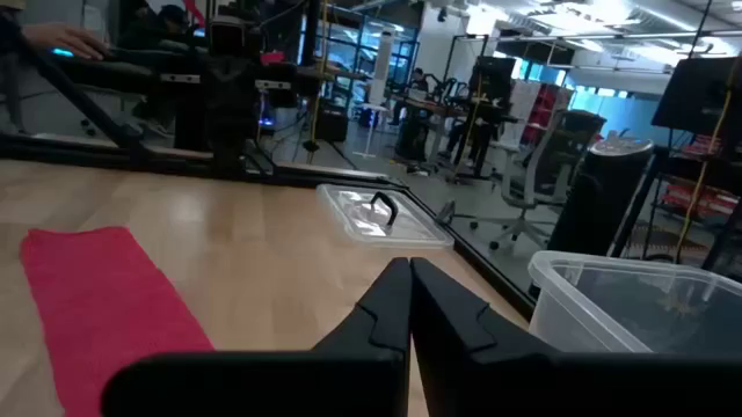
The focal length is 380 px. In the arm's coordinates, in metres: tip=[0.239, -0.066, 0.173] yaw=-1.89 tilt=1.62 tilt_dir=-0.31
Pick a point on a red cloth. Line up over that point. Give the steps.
Red cloth: at (117, 317)
Where the gripper would land: below the picture
Offset right in the picture ~ -0.200 m
Offset up in the picture ~ 0.180 m
Picture right, in the arm's axes = (cos(yaw), sin(yaw)) = (cos(-1.89), sin(-1.89)) = (-0.314, -0.949)
Picture up, in the arm's axes = (-sin(yaw), cos(yaw)) = (0.949, -0.314)
Move = offset right * picture right + offset up * picture up = -0.200 * (-0.314, -0.949) + 0.180 * (0.949, -0.314) = (0.234, 0.133) m
Goal = tip + move = (0.239, -0.066) + (0.234, 0.133) = (0.473, 0.067) m
Distance to move = sqrt(0.234**2 + 0.133**2) = 0.269 m
Lined up to begin with (within 0.02 m)? 0.269 >= 0.02, so no
